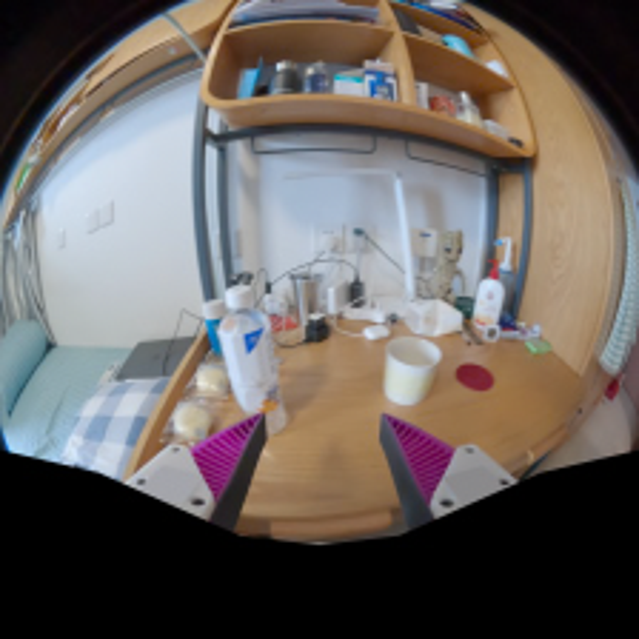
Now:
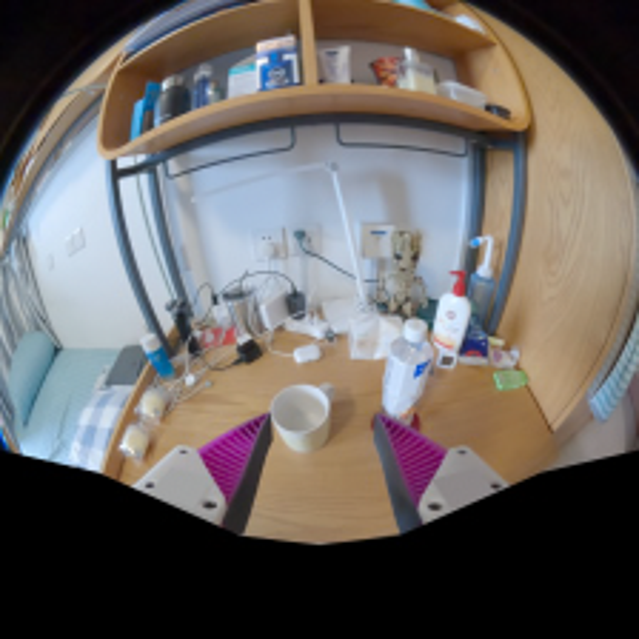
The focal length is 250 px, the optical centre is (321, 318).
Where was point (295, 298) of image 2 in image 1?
[357, 285]
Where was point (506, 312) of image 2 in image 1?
[524, 299]
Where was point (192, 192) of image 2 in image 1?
[259, 179]
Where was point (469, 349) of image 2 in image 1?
[504, 326]
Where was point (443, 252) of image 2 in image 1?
[467, 257]
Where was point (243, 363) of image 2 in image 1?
[313, 342]
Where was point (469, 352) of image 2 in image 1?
[505, 327]
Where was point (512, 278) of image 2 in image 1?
[526, 269]
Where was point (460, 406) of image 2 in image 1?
[512, 363]
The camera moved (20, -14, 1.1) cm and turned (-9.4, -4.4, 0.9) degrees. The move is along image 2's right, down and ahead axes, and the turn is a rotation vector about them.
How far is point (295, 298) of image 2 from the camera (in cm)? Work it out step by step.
In image 1: (357, 285)
Lens distortion: small
Without the rotation = (357, 285) rotated by (9.4, 4.4, -0.9) degrees = (378, 240)
Parallax in x = 378 − 295 = 83 px
Pixels from centre = 378 − 321 = 57 px
Depth = (focal length × move right − pixels from centre × move ahead) ÷ parallax = (250 × 20 − 57 × 1.1) ÷ 83 = (5000 − 62.7) ÷ 83 = 4937.3 ÷ 83 = 59.5 cm
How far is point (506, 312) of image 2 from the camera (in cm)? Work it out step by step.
In image 1: (524, 299)
Lens distortion: too large to triangulate
Estimated depth ≈ 48.3 cm
